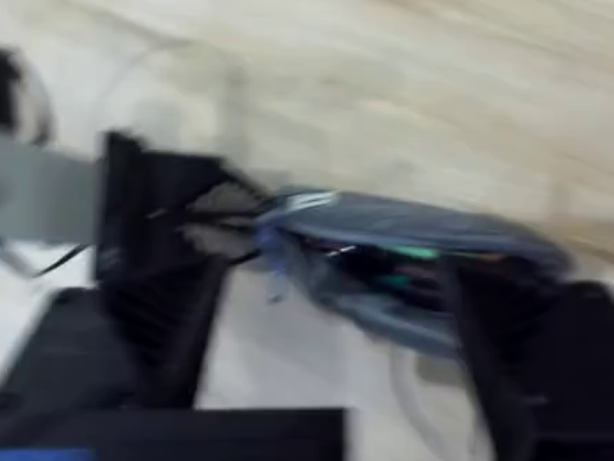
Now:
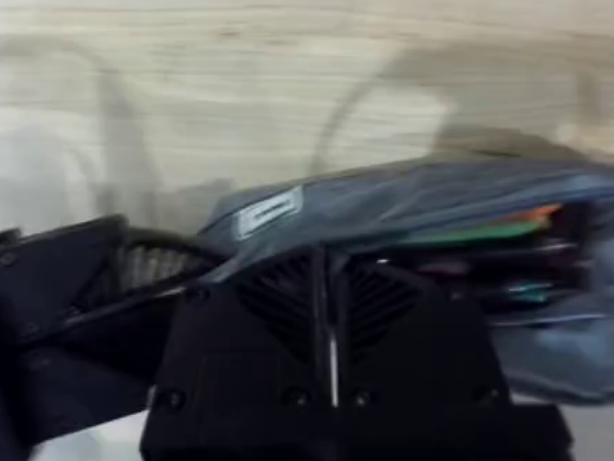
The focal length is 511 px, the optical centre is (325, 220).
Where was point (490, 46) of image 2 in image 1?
[500, 144]
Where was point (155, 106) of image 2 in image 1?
[261, 113]
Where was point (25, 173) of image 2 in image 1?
[154, 130]
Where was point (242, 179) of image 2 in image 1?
[301, 176]
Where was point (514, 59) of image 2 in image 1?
[513, 157]
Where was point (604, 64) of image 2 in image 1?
[573, 179]
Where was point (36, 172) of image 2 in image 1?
[162, 131]
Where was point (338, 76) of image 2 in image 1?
[392, 131]
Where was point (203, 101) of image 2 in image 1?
[295, 119]
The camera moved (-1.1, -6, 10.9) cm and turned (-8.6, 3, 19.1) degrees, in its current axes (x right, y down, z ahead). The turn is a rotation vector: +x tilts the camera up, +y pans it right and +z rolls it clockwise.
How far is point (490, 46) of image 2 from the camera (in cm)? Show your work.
Match in image 1: (500, 144)
Lens distortion: small
With the camera's turn undone = (500, 144) rotated by (8.6, -3, -19.1) degrees = (430, 15)
Shift in x = 430 - 490 = -60 px
Pixels from centre = 430 - 325 = 105 px
Depth = (focal length * move right - pixels from centre * move ahead) / shift = (511 * (-1.1) - 105 * 10.9) / (-60) = (-562.1 - 1144.5) / (-60) = -1706.6 / (-60) = 28.4 cm
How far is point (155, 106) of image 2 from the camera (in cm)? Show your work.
Match in image 1: (261, 113)
Lens distortion: small
With the camera's turn undone = (261, 113) rotated by (8.6, -3, -19.1) degrees = (185, 63)
Shift in y = 63 - 106 = -43 px
Pixels from centre = 63 - 220 = -157 px
Depth = (focal length * move down - pixels from centre * move ahead) / shift = (511 * (-6) - (-157) * 10.9) / (-43) = (-3066 - (-1711.3)) / (-43) = -1354.7 / (-43) = 31.5 cm
